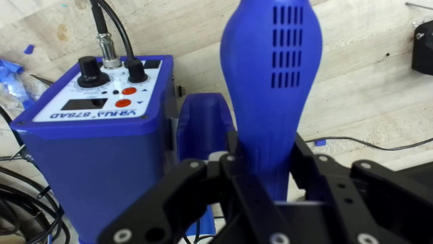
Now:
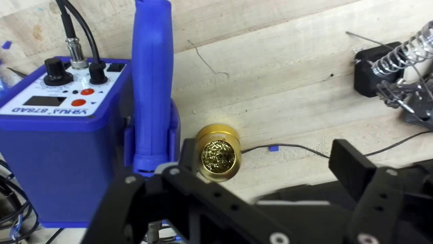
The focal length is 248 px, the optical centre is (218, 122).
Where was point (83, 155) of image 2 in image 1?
[134, 163]
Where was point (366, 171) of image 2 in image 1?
on the gripper
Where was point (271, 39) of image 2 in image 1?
[321, 18]
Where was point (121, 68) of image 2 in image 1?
[158, 65]
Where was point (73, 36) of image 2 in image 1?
[105, 31]
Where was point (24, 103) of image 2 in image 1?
[62, 108]
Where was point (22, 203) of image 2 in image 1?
[50, 222]
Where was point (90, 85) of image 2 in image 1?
[129, 84]
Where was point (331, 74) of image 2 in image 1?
[387, 54]
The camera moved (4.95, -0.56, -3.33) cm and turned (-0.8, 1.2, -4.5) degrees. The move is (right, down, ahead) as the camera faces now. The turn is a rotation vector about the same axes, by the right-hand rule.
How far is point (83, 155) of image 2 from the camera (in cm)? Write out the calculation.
In image 1: (134, 163)
Lens distortion: small
With the camera's turn undone = (134, 163) rotated by (0.8, -1.2, 4.5) degrees = (126, 153)
Parallax in x = 126 − 83 = 43 px
Pixels from centre = 126 − 218 = -92 px
Depth = (focal length × move right − pixels from centre × move ahead) / parallax = (248 × 4.95 − (-92) × (-3.33)) / 43 = (1227.6 − 306.36) / 43 = 921.24 / 43 = 21.4 cm
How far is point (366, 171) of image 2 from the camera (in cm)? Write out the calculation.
In image 1: it moves with the camera, so can't triangulate
Depth ≈ 12.5 cm
